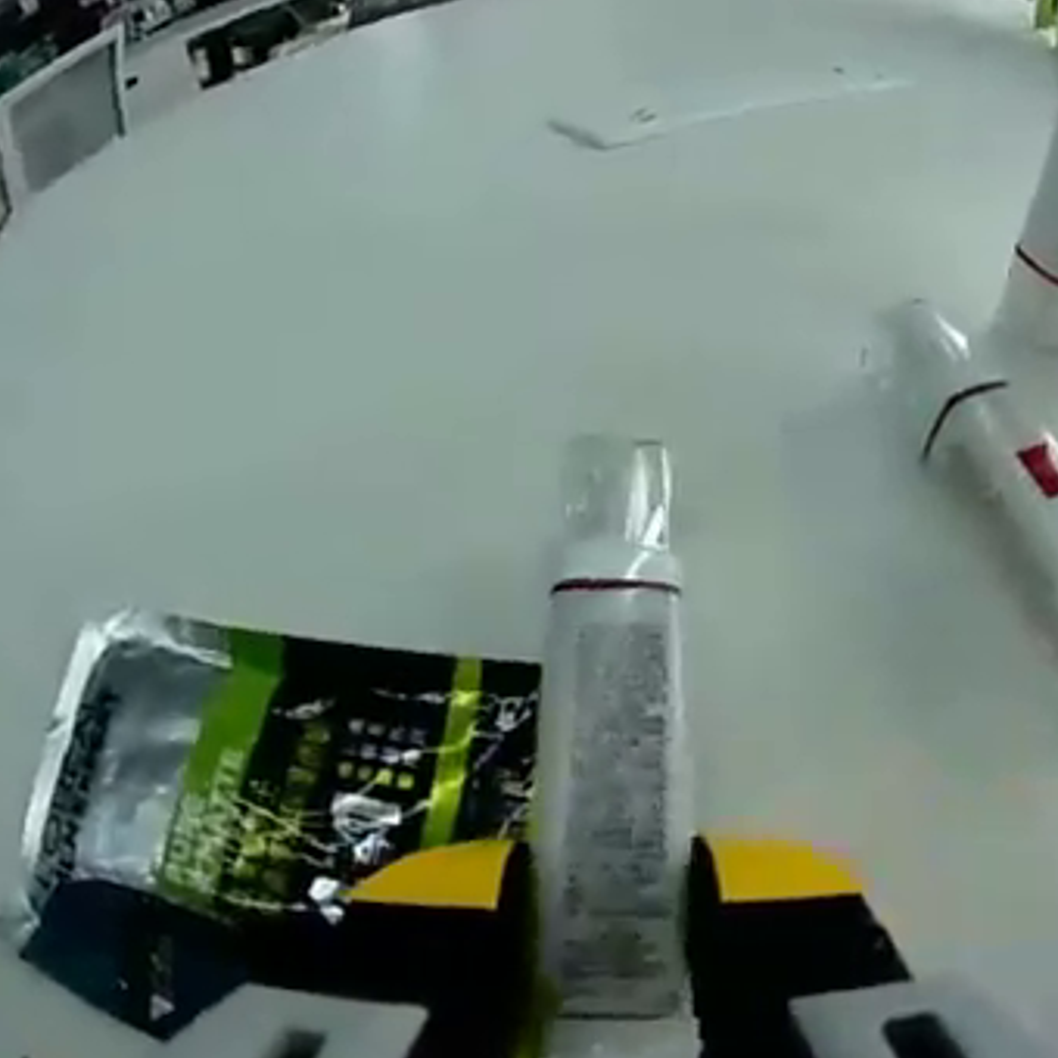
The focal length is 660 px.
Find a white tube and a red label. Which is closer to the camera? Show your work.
White tube: pixel (614, 782), depth ≈ 10.8 cm
Red label: pixel (1037, 462), depth ≈ 13.5 cm
Depths: 10.8 < 13.5
Answer: white tube
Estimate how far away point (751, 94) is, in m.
0.337
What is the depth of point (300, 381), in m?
0.217
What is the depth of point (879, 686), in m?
0.141
